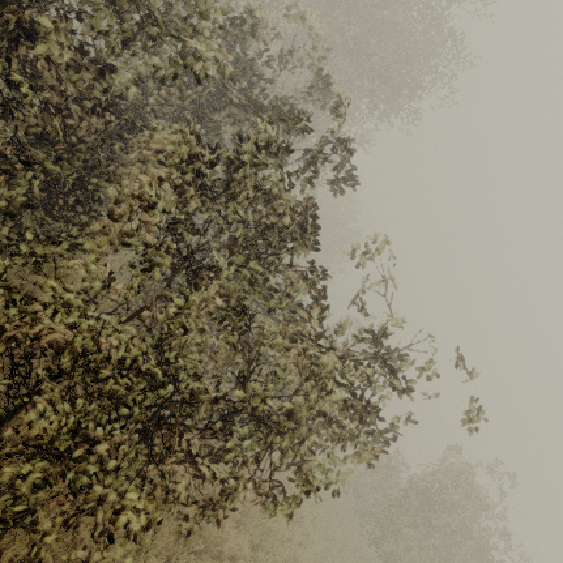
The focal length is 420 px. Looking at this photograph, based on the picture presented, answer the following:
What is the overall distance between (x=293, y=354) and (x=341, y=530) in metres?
16.3

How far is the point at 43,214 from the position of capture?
824cm

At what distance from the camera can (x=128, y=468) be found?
428cm

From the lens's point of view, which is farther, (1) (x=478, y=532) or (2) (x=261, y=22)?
(1) (x=478, y=532)

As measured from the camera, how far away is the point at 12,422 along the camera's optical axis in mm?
6546

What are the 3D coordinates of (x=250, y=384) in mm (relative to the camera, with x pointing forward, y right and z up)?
(4071, -275, -986)

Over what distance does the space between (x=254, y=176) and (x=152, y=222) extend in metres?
1.17

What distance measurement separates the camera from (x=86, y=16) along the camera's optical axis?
4.78 m

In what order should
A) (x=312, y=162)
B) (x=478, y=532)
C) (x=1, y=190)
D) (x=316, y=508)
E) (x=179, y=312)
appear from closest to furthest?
(x=179, y=312) → (x=312, y=162) → (x=1, y=190) → (x=316, y=508) → (x=478, y=532)

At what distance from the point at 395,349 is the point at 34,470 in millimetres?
4216

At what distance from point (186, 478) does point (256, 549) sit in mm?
8489

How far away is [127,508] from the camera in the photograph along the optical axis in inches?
152

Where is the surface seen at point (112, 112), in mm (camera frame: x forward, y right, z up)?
(6784, -2562, 2621)

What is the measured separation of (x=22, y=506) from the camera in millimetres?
3891

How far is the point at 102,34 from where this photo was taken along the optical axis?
15.9ft

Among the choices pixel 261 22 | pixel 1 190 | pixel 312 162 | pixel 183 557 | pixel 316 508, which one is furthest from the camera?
pixel 316 508

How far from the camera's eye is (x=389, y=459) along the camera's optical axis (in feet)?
71.4

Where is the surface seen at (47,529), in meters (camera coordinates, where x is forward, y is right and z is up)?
(4.23, -2.17, -2.34)

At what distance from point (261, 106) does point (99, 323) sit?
4701 mm

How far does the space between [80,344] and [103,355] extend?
0.76 meters

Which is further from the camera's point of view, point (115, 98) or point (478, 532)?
point (478, 532)

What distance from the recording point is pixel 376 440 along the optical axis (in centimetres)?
542
